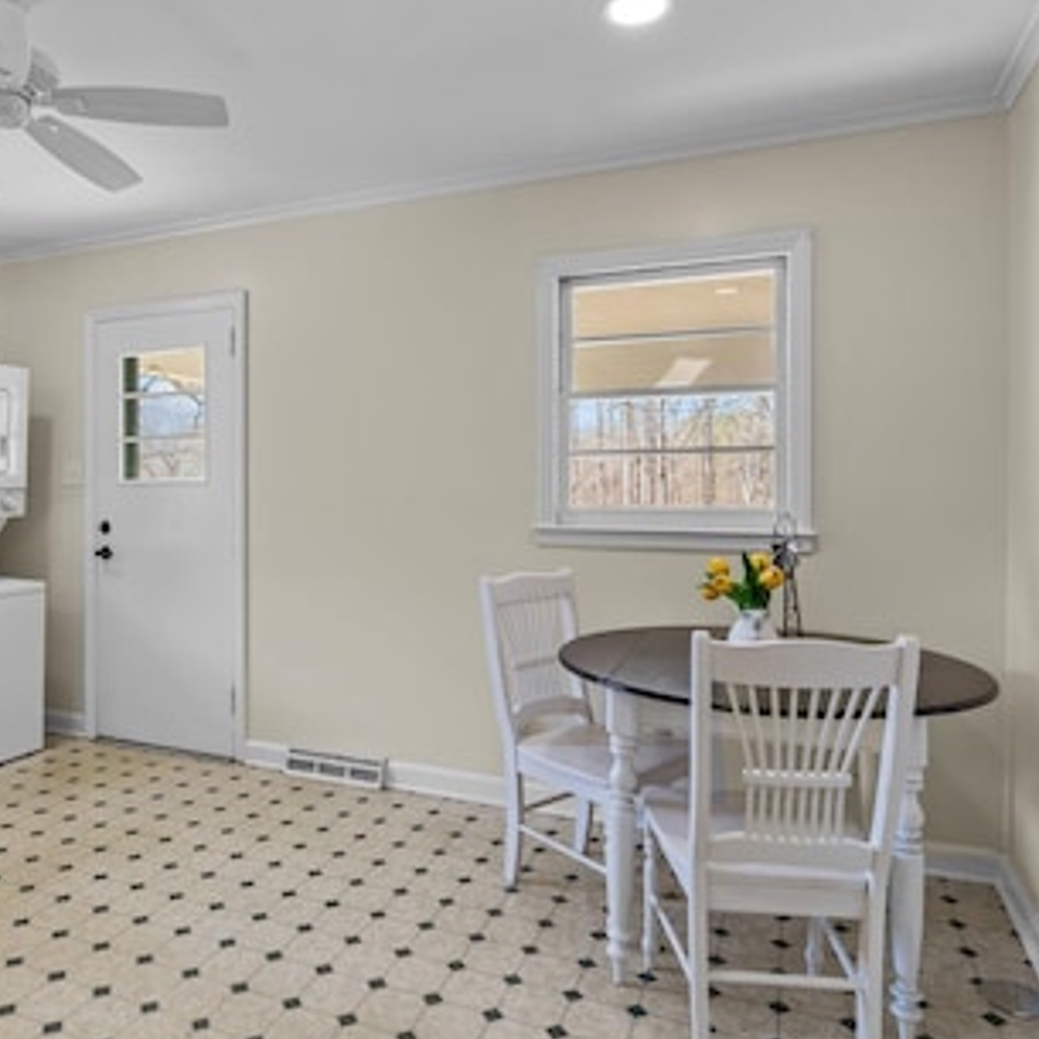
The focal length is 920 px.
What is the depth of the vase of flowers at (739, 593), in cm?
252.5
